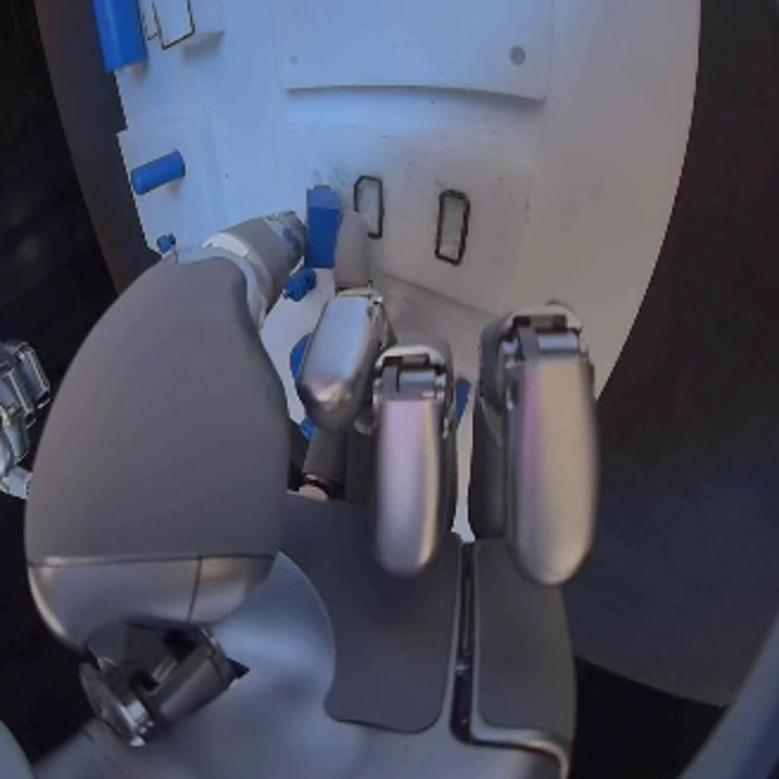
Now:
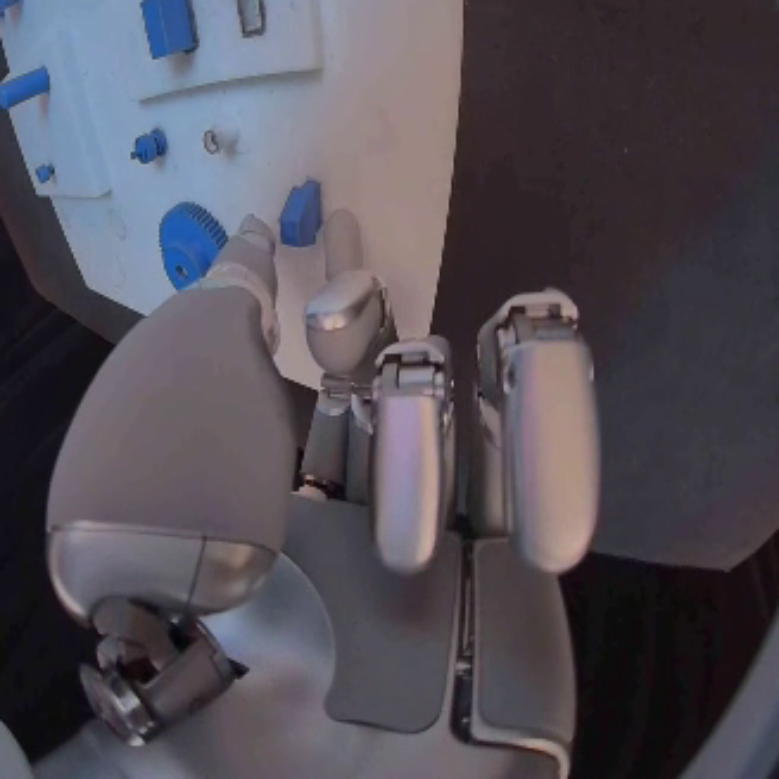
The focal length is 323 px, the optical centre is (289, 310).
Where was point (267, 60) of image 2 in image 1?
[456, 288]
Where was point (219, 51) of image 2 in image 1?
[404, 252]
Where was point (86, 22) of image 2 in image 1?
[235, 129]
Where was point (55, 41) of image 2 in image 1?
[195, 133]
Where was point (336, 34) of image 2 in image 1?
[524, 291]
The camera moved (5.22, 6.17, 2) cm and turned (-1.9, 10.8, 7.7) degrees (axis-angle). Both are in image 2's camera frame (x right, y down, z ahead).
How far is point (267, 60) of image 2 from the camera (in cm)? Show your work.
In image 1: (456, 288)
Lens distortion: too large to triangulate
Depth by eye ≈ 11.5 cm
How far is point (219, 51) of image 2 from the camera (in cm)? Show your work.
In image 1: (404, 252)
Lens distortion: too large to triangulate
Depth by eye ≈ 12.2 cm
